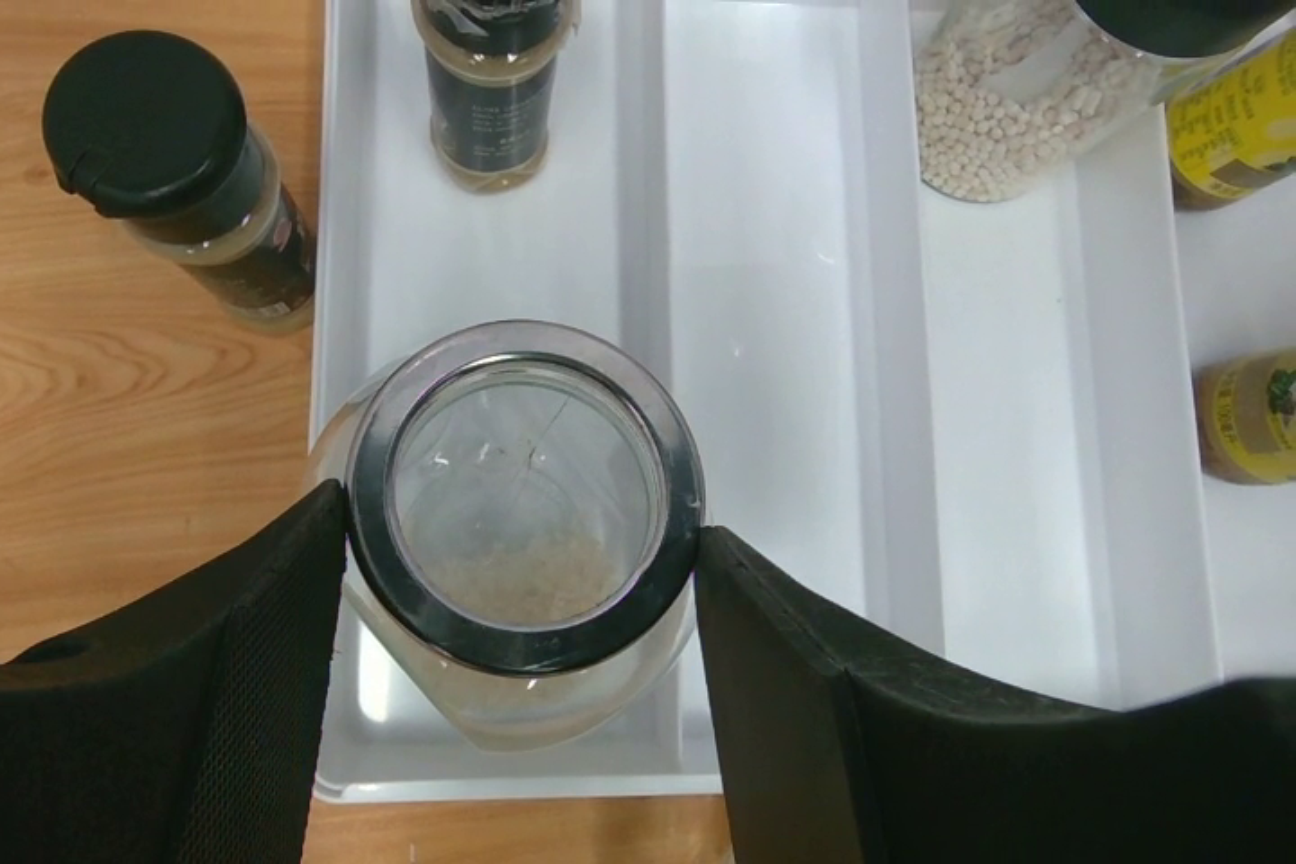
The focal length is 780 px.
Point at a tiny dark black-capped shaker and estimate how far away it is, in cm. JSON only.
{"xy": [164, 157], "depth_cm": 15.8}
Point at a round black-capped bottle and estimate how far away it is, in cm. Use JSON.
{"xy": [492, 40], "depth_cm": 18.0}
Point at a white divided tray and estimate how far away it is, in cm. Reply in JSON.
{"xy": [917, 351], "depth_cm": 25.7}
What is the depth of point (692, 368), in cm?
26.5
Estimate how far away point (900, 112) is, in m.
0.258
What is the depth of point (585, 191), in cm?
27.0
